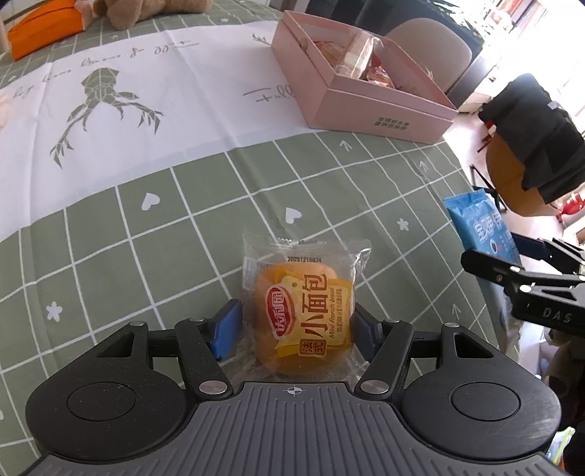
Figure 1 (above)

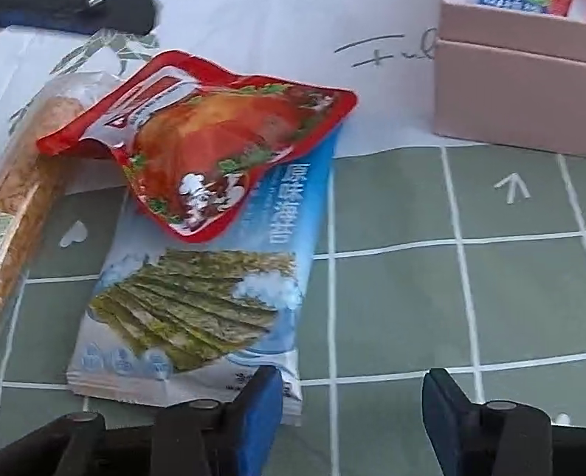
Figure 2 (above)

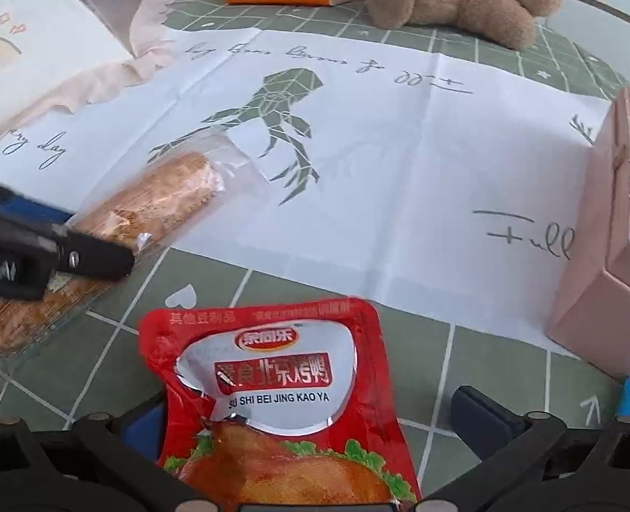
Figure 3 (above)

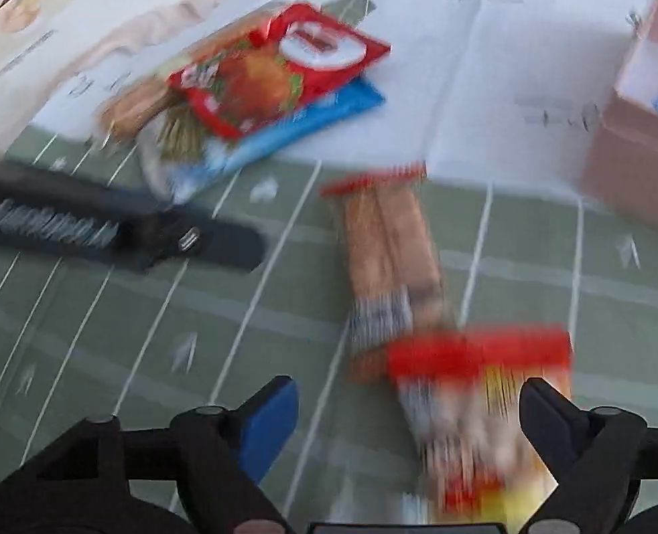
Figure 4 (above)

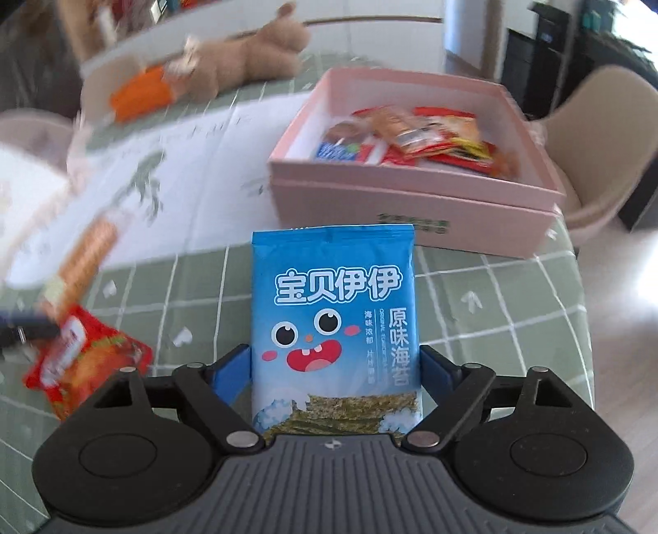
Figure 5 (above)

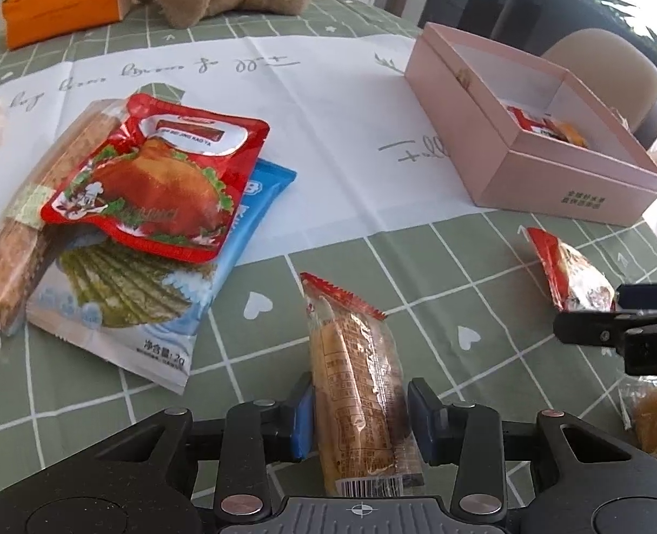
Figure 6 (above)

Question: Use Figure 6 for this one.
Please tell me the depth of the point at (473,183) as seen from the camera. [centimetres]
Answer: 26.9 centimeters

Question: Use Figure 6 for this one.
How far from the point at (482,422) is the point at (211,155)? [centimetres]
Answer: 18.8 centimeters

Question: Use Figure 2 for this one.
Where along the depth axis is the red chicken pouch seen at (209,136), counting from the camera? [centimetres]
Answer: 20.8 centimeters

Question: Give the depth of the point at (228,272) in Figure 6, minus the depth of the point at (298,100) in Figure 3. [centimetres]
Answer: -10.7 centimeters

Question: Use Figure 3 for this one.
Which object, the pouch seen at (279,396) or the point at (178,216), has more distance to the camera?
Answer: the point at (178,216)

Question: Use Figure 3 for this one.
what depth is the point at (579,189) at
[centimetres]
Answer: 23.0 centimeters

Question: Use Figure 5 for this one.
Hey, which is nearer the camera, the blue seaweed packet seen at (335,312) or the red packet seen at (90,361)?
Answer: the blue seaweed packet

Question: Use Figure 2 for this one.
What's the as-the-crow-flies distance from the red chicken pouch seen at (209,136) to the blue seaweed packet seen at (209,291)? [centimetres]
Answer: 6.0 centimeters

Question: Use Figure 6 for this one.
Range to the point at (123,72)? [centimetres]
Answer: 30.3 centimeters

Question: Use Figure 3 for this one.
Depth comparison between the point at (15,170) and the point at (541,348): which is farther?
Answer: the point at (15,170)

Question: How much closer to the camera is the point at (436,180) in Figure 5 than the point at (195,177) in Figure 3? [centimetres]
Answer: 2.8 centimeters

